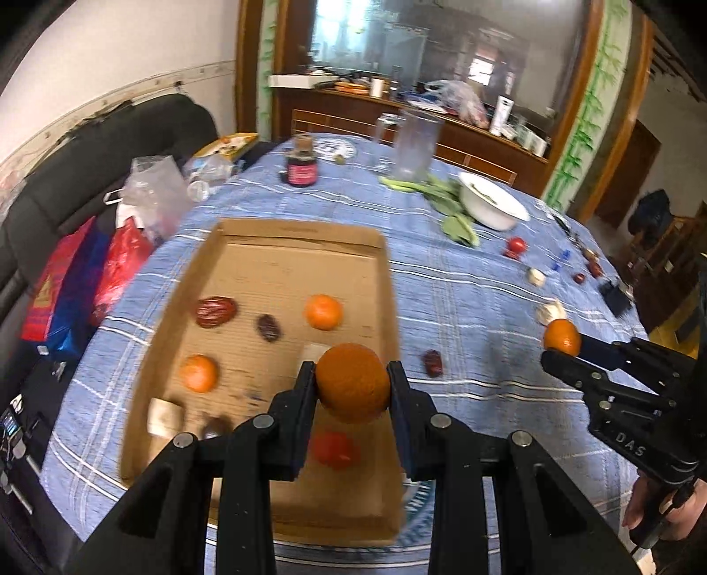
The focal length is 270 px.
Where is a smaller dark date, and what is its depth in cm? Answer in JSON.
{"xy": [269, 327], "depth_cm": 23.3}
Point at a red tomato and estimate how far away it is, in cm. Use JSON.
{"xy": [334, 449], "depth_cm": 16.6}
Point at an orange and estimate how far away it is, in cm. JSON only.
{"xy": [352, 382], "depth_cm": 9.9}
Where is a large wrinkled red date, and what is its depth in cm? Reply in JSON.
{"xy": [215, 312], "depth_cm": 23.0}
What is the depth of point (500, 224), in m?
0.413
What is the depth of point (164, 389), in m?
0.190
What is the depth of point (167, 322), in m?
0.207
